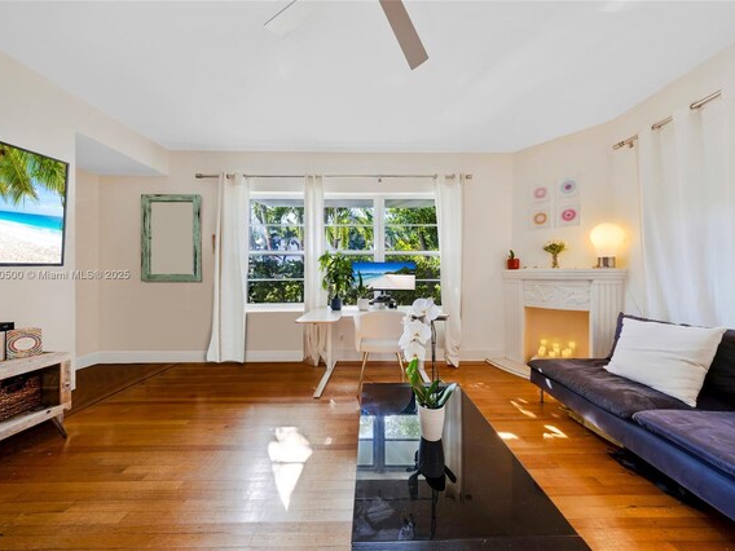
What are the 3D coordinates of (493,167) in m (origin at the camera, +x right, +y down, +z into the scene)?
(1.58, -1.33, 3.69)

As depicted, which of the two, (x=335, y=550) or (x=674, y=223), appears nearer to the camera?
(x=335, y=550)

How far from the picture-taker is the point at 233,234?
12.0ft

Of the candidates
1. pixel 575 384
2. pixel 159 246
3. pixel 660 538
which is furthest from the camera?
pixel 159 246

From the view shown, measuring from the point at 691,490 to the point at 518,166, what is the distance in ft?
10.8

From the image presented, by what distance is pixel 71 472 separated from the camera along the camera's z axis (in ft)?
5.92

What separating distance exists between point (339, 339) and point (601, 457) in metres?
2.64

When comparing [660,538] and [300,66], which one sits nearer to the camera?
[660,538]

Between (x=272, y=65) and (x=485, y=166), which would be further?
(x=485, y=166)

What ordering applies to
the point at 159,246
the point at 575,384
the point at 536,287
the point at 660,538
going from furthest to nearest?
the point at 159,246, the point at 536,287, the point at 575,384, the point at 660,538

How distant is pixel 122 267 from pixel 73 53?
7.69 feet

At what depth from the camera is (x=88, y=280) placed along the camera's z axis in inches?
146

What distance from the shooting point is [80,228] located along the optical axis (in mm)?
3625

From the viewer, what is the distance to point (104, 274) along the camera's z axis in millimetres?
3778

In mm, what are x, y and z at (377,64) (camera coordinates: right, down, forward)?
(80, -1502, 2155)

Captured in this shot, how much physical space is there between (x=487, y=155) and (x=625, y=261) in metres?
1.89

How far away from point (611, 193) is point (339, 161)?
116 inches

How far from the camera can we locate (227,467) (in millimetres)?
1805

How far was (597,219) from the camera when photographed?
3.03 metres

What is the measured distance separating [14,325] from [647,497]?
13.1 feet

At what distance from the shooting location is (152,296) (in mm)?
3792

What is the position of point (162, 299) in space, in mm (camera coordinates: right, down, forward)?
(-2475, 292, 3793)

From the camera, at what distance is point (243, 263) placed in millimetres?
3689
